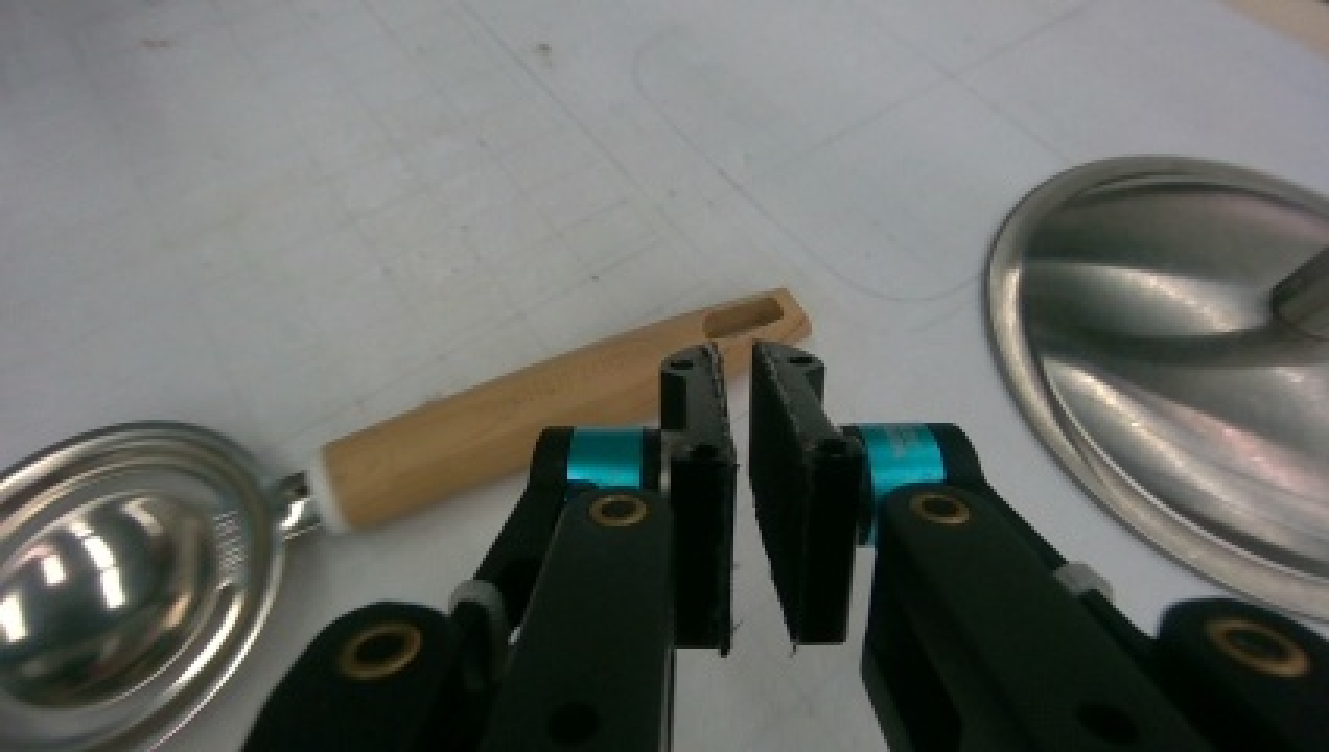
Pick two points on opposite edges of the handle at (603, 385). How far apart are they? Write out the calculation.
Real size: about 11.9 cm
Edges: (314, 498), (799, 310)
Size in the image = sqrt((799 - 314)^2 + (498 - 310)^2) = 520 px
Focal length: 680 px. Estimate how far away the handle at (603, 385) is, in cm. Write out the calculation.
Distance from the camera = focal length * real size / size in the image = 680 * 11.9 / 520 = 15.6 cm
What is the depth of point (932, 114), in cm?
23.4
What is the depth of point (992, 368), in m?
0.182
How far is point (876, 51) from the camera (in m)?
0.252
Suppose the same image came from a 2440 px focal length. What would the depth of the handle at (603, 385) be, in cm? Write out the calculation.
Distance from the camera = focal length * real size / size in the image = 2440 * 11.9 / 520 = 55.8 cm
